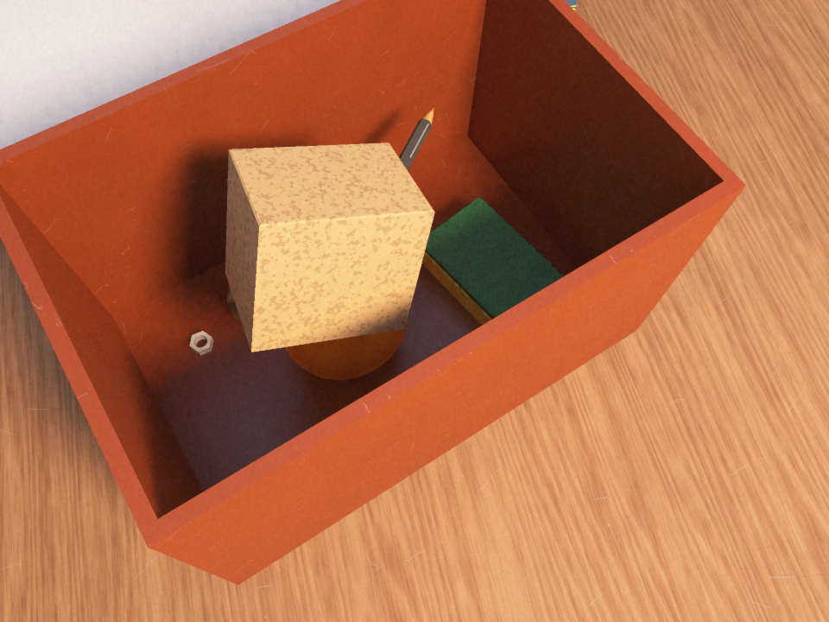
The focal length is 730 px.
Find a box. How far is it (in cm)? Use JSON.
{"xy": [322, 242], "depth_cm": 32.1}
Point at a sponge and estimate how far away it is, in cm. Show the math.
Pixel: (485, 262)
Opposite edges: (454, 295), (518, 233)
Size in pixels = sqrt((518 - 454)**2 + (295 - 233)**2) = 89 px
Real size ~ 6.0 cm
Distance from the camera = focal length * real size / size in pixels = 730 * 6.0 / 89 = 49.2 cm
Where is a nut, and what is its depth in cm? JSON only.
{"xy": [198, 338], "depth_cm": 47.9}
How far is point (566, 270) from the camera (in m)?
0.51
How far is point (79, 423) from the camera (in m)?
0.46
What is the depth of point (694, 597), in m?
0.42
